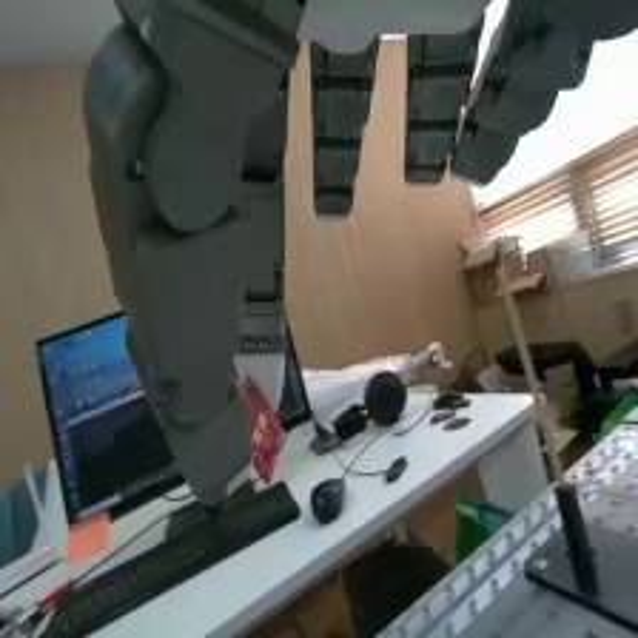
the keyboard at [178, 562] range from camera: 2.2ft
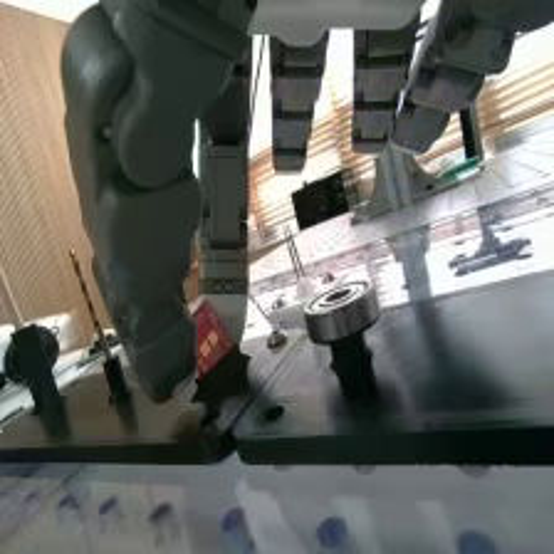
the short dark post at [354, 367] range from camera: 0.3ft
